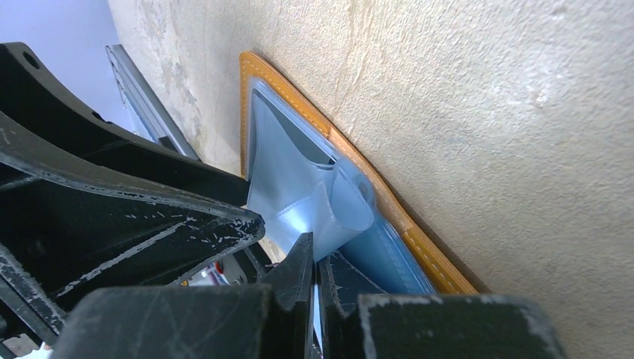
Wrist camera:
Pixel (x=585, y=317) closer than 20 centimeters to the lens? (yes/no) yes
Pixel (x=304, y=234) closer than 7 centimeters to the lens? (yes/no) no
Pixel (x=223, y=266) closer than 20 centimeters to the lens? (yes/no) no
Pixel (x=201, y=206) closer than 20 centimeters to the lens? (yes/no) yes
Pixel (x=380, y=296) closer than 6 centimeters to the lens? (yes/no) yes
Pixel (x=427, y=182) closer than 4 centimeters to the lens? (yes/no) no
